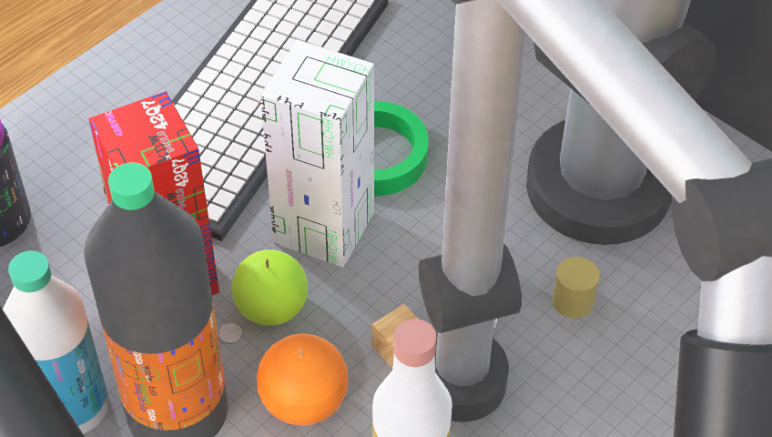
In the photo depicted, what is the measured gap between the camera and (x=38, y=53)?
2.73m

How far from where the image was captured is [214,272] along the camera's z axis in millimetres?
1316

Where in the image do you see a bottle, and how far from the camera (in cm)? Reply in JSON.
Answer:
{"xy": [157, 310], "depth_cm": 107.5}

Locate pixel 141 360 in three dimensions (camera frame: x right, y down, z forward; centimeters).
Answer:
(-18.8, 10.9, 112.6)

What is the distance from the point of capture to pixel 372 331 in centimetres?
128.8

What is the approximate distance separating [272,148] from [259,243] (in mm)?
141

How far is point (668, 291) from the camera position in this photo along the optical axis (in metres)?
1.35

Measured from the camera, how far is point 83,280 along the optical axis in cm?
135.0

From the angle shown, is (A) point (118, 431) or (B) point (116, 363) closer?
(B) point (116, 363)

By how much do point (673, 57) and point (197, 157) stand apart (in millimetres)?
399

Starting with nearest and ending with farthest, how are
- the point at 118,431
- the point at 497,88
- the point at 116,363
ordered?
the point at 497,88 < the point at 116,363 < the point at 118,431

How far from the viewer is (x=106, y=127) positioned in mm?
1196

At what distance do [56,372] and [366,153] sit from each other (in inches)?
13.20

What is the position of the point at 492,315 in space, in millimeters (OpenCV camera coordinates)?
(84, 76, 1154)

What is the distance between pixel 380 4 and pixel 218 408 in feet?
1.73

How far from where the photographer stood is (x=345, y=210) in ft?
4.28

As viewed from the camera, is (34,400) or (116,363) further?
(116,363)

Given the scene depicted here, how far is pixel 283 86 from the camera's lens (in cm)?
122.4
